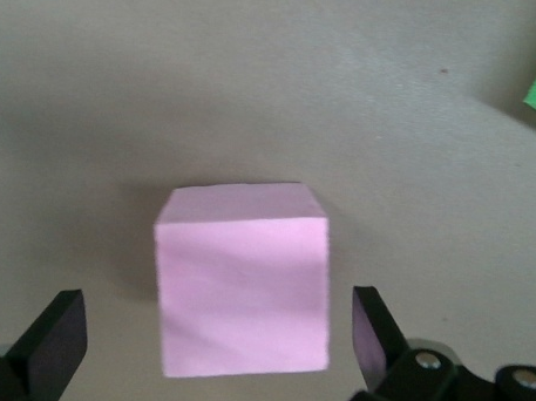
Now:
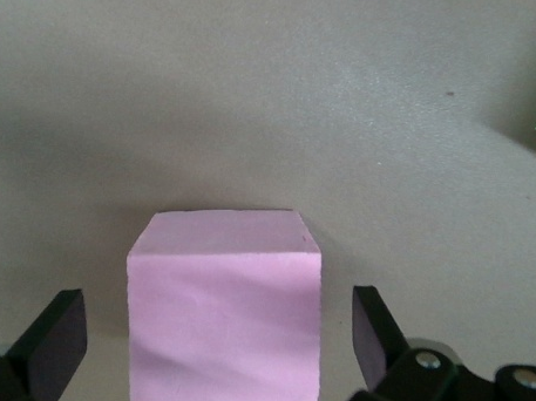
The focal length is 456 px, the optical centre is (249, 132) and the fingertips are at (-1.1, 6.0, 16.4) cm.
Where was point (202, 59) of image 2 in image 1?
[213, 45]
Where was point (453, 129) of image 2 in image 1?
[447, 104]
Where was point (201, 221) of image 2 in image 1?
[217, 193]
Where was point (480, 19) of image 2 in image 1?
[471, 0]
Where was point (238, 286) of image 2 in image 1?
[254, 249]
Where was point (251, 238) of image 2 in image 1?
[264, 207]
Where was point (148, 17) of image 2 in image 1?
[161, 8]
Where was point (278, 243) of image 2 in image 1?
[288, 211]
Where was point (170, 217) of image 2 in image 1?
[189, 191]
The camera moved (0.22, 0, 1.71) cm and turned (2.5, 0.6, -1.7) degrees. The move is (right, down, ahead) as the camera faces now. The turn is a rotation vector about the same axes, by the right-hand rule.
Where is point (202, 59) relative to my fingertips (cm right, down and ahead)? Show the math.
Same point in image 1: (213, 45)
Lens distortion: small
With the camera's turn undone = (213, 45) rotated by (-2.5, -0.6, 1.7) degrees = (211, 64)
Shift in x = 211 - 202 = 9 px, too small to triangulate
Depth by eye: about 19.3 cm
Right of the camera = (x - centre x) * depth / focal length = (202 - 249) * 19.3 / 456 = -2.0 cm
Down from the camera = (y - centre y) * depth / focal length = (59 - 132) * 19.3 / 456 = -3.1 cm
Offset = (right, down, depth) - fingertips = (-2.0, -3.1, 19.3) - (-1.1, 6.0, 16.4) = (-0.9, -9.1, 2.9) cm
Between the fingers? no
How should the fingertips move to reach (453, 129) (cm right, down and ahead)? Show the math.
Same point in image 1: (447, 104)
Lens distortion: small
With the camera's turn undone = (447, 104) rotated by (-2.5, -0.6, 1.7) degrees = (442, 130)
Shift in x = 442 - 453 = -11 px
Pixels from centre = 442 - 249 = 193 px
Depth = (focal length * move right - pixels from centre * move ahead) / shift = (456 * 0.22 - 193 * 1.71) / (-11) = (100.32 - 330.03) / (-11) = -229.71 / (-11) = 20.9 cm
Right of the camera = (x - centre x) * depth / focal length = (453 - 249) * 20.9 / 456 = 9.3 cm
Down from the camera = (y - centre y) * depth / focal length = (129 - 132) * 20.9 / 456 = -0.1 cm
Offset = (right, down, depth) - fingertips = (9.3, -0.1, 20.9) - (-1.1, 6.0, 16.4) = (10.4, -6.1, 4.5) cm
Between the fingers? no
